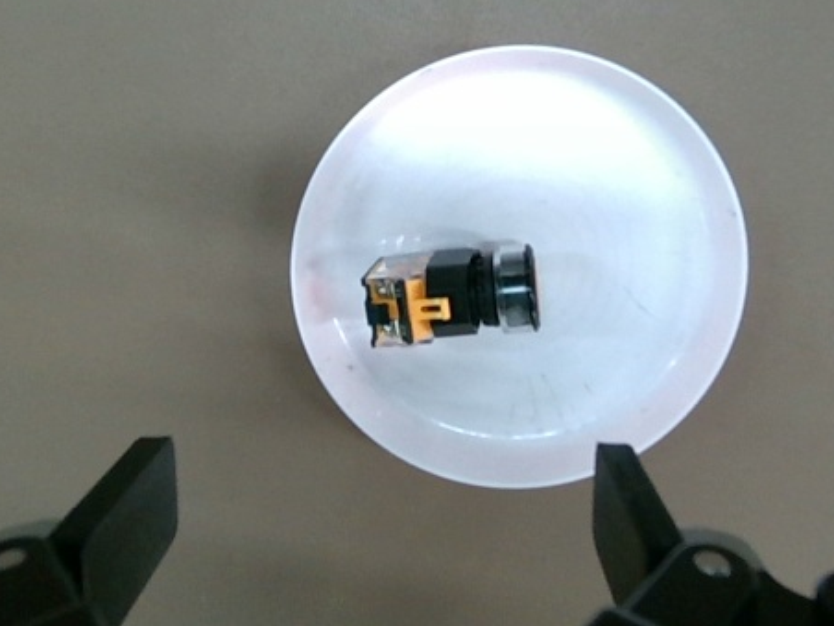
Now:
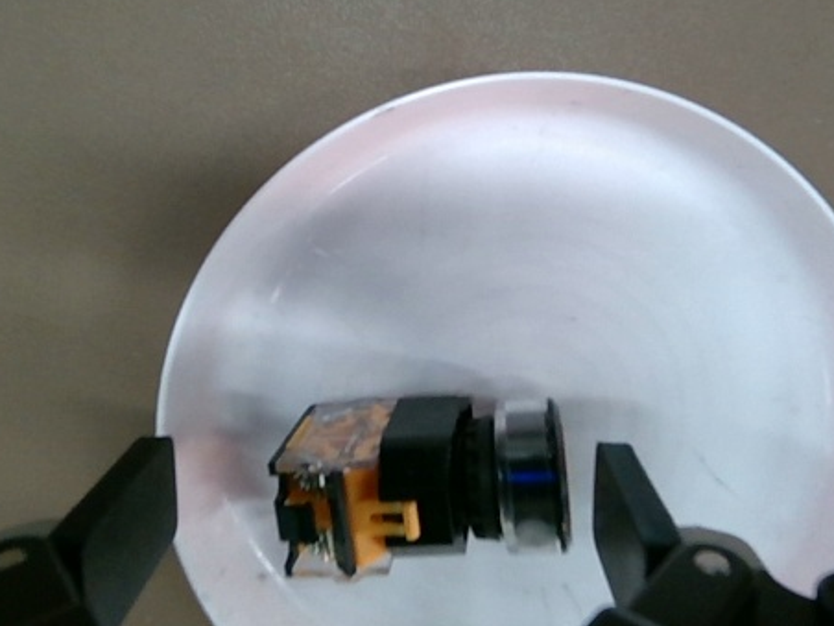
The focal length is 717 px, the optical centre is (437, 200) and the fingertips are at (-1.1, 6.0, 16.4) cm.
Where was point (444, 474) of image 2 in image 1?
[463, 282]
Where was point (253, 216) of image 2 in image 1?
[345, 139]
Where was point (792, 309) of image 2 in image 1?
[685, 194]
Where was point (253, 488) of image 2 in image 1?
[346, 313]
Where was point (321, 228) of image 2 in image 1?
[385, 145]
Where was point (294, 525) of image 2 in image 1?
[376, 314]
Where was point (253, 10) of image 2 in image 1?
[341, 10]
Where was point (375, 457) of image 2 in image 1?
[423, 273]
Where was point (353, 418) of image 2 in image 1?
[407, 261]
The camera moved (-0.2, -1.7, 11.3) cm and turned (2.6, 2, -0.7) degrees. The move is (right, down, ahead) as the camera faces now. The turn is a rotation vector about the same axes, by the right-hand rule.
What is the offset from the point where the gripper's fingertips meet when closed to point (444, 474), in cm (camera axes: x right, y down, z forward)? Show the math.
In image 1: (463, 282)
Lens distortion: small
With the camera's turn undone = (463, 282) rotated by (-2.6, -2, 0.7) degrees = (437, 315)
Shift in y = 315 - 474 = -159 px
Pixels from centre = 315 - 200 = 115 px
Depth = (focal length * move down - pixels from centre * move ahead) / shift = (717 * (-1.7) - 115 * 11.3) / (-159) = (-1218.9 - 1299.5) / (-159) = -2518.4 / (-159) = 15.8 cm
Right of the camera = (x - centre x) * depth / focal length = (444 - 437) * 15.8 / 717 = 0.2 cm
Down from the camera = (y - centre y) * depth / focal length = (474 - 200) * 15.8 / 717 = 6.0 cm
Offset = (right, down, depth) - fingertips = (0.2, 6.0, 15.8) - (-1.1, 6.0, 16.4) = (1.3, 0.0, -0.6) cm
Between the fingers? yes
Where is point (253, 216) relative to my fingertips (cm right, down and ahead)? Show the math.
In image 1: (345, 139)
Lens distortion: small
With the camera's turn undone = (345, 139) rotated by (-2.6, -2, 0.7) degrees = (320, 170)
Shift in x = 320 - 253 = 67 px
Pixels from centre = 320 - 437 = -117 px
Depth = (focal length * move right - pixels from centre * move ahead) / shift = (717 * (-0.2) - (-117) * 11.3) / 67 = (-143.4 - (-1322.1)) / 67 = 1178.7 / 67 = 17.6 cm
Right of the camera = (x - centre x) * depth / focal length = (253 - 437) * 17.6 / 717 = -4.5 cm
Down from the camera = (y - centre y) * depth / focal length = (216 - 200) * 17.6 / 717 = 0.4 cm
Offset = (right, down, depth) - fingertips = (-4.5, 0.4, 17.6) - (-1.1, 6.0, 16.4) = (-3.4, -5.6, 1.2) cm
Between the fingers? no
